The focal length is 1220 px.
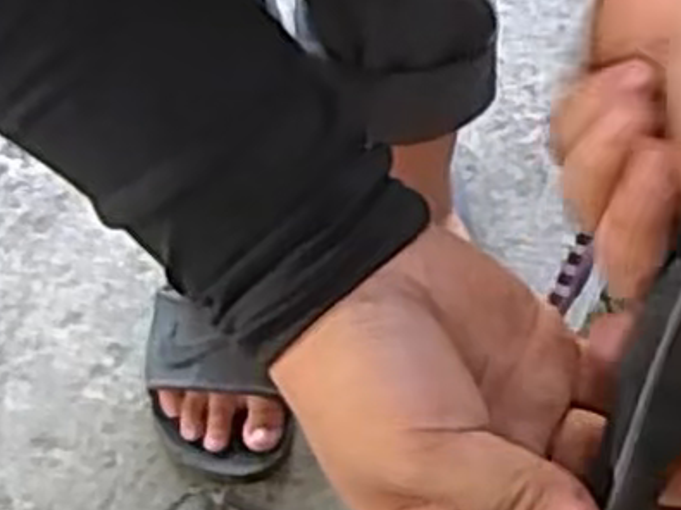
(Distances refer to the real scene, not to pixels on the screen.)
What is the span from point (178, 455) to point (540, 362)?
1.958 ft

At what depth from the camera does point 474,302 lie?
1.111ft

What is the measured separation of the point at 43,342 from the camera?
98.7cm

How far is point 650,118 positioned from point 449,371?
8.1 centimetres

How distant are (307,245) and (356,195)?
0.068 feet

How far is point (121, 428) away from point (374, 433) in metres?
0.67

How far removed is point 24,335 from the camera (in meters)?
0.99

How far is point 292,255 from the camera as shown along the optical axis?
12.41 inches

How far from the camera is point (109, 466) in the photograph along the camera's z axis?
36.62 inches

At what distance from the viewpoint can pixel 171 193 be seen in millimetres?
313

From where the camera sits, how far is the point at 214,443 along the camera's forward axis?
2.976 feet

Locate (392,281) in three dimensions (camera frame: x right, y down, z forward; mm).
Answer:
(14, 7, 325)

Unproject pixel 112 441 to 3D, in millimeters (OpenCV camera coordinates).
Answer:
(-174, 144, 941)

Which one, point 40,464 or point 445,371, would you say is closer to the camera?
point 445,371

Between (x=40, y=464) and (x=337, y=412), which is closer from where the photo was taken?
(x=337, y=412)

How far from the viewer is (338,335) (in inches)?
12.37

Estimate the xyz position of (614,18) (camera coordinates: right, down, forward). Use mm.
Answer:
(71, -61, 317)

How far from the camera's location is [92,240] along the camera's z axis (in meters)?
1.06

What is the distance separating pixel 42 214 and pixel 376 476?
807mm

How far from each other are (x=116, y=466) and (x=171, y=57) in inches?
26.31
